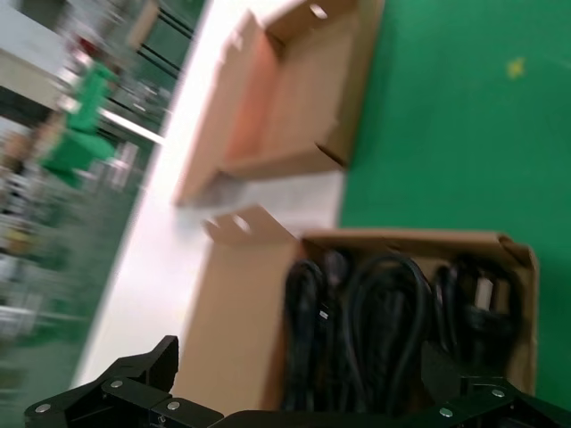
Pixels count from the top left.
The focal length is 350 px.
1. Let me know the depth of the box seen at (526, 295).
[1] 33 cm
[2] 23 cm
2
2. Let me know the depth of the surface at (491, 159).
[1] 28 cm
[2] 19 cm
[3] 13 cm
1
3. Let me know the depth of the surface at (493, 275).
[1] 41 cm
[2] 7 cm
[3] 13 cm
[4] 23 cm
4
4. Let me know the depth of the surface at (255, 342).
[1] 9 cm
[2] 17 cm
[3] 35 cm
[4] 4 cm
3
